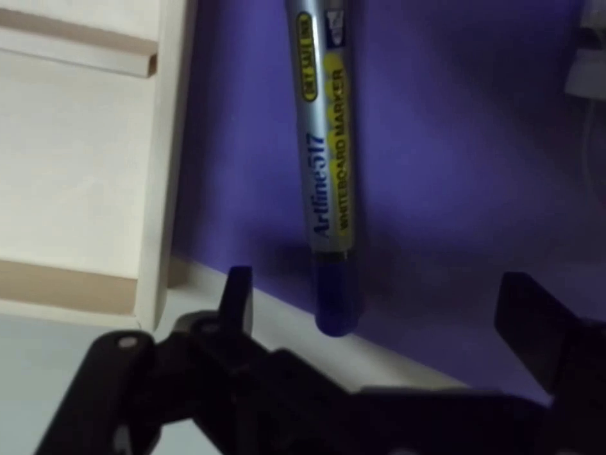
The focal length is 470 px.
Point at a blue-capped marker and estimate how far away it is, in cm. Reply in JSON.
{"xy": [326, 166], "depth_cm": 15.1}
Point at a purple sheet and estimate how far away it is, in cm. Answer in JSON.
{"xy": [454, 205], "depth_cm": 17.7}
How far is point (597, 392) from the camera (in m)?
0.088
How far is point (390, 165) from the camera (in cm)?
17.0
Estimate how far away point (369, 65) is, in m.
0.155
